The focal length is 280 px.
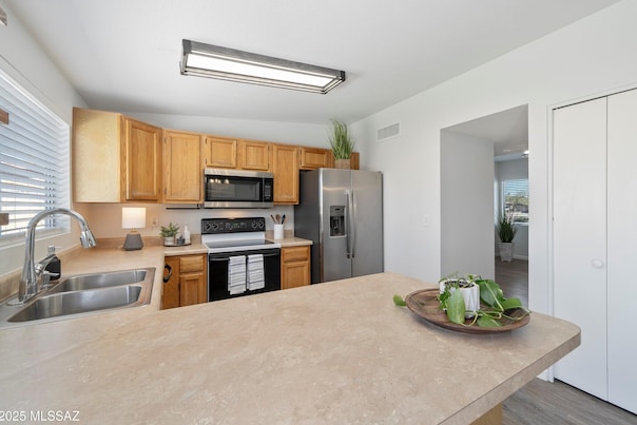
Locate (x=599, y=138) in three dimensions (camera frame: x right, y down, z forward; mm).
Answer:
(1775, -466, 1748)

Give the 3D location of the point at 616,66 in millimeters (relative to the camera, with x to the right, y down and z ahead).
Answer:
(1790, -874, 1659)

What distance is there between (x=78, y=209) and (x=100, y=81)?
1171mm

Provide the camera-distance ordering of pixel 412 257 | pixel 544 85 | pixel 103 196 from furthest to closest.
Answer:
pixel 412 257 → pixel 103 196 → pixel 544 85

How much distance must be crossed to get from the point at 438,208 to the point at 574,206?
1.05 meters

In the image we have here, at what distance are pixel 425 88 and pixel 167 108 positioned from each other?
282cm

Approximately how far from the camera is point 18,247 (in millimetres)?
1541

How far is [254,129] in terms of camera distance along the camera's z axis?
3816 mm

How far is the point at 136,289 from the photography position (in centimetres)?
160

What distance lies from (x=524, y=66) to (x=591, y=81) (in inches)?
18.2

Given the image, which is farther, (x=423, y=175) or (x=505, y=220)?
(x=505, y=220)

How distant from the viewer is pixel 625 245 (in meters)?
1.66

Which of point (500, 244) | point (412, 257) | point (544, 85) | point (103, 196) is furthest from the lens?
point (500, 244)

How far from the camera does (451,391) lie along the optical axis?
598 millimetres

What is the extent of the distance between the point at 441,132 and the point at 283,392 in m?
2.78

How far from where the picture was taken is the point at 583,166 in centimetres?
182

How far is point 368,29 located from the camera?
186 centimetres

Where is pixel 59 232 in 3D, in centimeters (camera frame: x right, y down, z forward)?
(-203, 16, 228)

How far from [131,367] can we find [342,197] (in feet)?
9.06

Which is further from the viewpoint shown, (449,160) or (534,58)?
(449,160)

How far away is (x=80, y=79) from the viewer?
8.25 ft

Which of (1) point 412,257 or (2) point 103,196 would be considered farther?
(1) point 412,257

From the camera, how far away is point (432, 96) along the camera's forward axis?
9.28ft
